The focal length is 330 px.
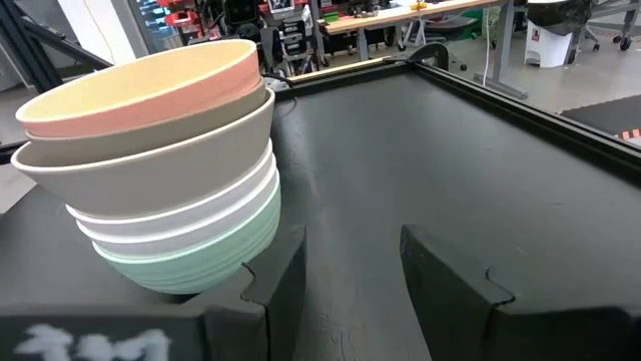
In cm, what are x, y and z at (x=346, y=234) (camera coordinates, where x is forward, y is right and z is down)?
(30.9, 2.4, 5.1)

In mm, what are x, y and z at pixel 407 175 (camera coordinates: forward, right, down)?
(378, 101, -5)

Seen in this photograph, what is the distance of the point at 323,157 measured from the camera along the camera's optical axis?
0.448 metres

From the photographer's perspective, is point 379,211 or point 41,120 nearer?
point 41,120

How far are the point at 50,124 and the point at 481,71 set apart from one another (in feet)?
7.723

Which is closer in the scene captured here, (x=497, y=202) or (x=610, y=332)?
(x=610, y=332)

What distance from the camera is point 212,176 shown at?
0.183m

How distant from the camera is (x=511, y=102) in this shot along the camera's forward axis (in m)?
0.460

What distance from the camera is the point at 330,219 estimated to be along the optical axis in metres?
0.331

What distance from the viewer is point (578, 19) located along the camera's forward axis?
6.562ft

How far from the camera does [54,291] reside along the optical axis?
0.298 metres

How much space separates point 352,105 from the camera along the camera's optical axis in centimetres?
61.2

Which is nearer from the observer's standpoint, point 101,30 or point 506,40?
point 506,40

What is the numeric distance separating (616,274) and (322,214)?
242 millimetres

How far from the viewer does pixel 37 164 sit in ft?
0.565

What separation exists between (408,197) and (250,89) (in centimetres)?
21.6

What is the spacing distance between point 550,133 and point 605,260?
20.8 centimetres
